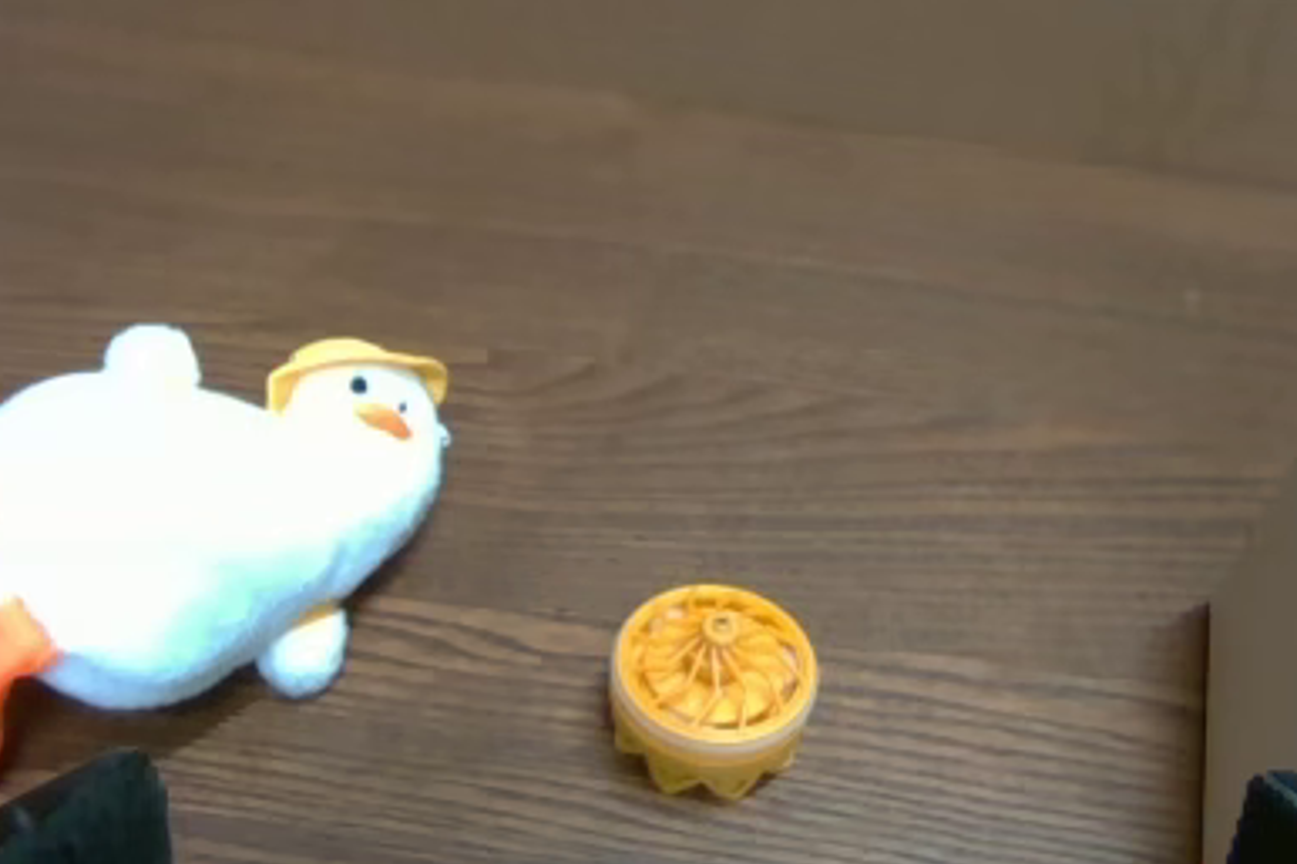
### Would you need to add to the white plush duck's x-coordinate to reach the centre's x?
Yes.

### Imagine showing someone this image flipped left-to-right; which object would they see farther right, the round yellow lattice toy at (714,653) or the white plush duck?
The white plush duck.

